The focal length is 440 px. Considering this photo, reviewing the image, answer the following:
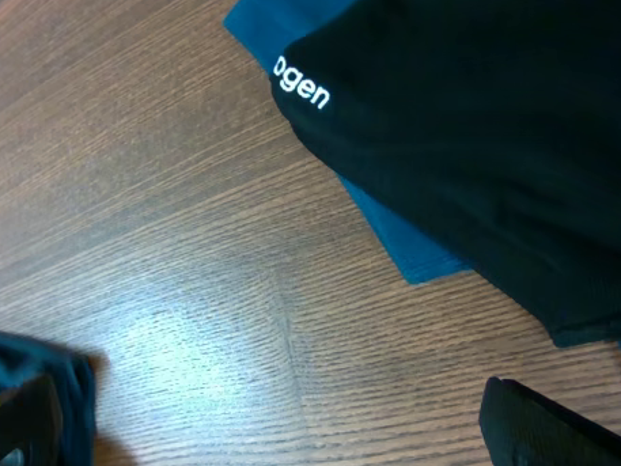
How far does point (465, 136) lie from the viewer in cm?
15.0

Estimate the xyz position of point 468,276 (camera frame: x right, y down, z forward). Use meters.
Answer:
(0.057, 0.016, 0.165)

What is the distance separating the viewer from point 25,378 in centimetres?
24.3

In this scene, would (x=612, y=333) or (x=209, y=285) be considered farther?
(x=209, y=285)

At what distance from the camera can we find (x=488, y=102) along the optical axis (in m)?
0.149

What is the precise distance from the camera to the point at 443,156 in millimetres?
152

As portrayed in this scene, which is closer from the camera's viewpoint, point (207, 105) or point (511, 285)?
point (511, 285)

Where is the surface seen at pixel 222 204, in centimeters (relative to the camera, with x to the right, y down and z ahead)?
(-4.3, -1.4, 21.4)

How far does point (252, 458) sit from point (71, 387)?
11.4 cm

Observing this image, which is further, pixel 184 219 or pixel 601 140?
pixel 184 219

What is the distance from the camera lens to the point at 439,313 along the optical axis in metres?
0.166

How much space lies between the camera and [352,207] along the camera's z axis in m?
0.187

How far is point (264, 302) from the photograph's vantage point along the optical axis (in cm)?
19.6

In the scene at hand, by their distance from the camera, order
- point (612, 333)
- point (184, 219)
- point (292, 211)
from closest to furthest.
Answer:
point (612, 333) → point (292, 211) → point (184, 219)

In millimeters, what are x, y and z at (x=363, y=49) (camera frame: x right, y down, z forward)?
(19, -68, 165)

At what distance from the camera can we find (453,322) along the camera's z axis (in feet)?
0.538

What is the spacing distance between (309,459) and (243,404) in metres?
0.036

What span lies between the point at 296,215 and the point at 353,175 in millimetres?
36

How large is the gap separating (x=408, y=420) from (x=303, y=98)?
127mm

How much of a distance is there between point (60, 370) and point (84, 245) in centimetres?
7.1

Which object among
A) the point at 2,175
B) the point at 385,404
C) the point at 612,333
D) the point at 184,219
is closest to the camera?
the point at 612,333

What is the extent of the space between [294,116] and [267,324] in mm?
89

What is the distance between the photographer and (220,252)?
210 mm
